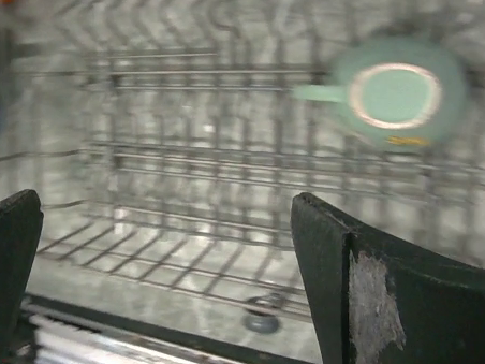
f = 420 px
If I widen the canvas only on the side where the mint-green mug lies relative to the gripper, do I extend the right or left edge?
right
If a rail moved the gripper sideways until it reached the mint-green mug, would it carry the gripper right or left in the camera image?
right
